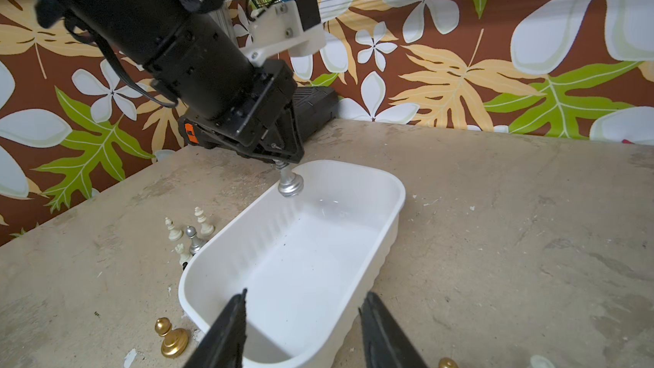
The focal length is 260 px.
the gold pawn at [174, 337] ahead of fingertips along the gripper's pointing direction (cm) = 9
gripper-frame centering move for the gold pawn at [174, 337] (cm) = 13 to the left; 17 down
